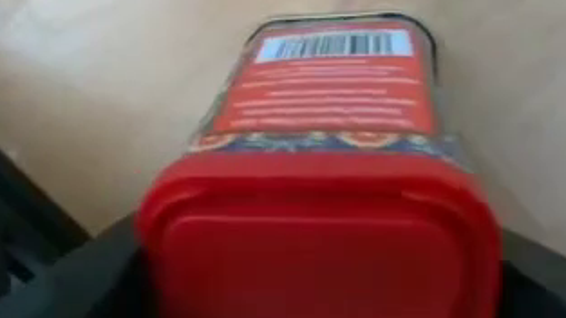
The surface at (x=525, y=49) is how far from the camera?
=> The z-distance from the camera to the surface at (x=525, y=49) is 14.3 cm.
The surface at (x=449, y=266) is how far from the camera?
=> The z-distance from the camera to the surface at (x=449, y=266) is 7.4 cm.
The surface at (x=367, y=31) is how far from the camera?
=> The z-distance from the camera to the surface at (x=367, y=31) is 12.3 cm.
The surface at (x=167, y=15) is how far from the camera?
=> The z-distance from the camera to the surface at (x=167, y=15) is 15.0 cm.
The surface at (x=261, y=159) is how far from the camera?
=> The z-distance from the camera to the surface at (x=261, y=159) is 7.7 cm.
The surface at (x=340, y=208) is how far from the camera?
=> The z-distance from the camera to the surface at (x=340, y=208) is 7.3 cm.
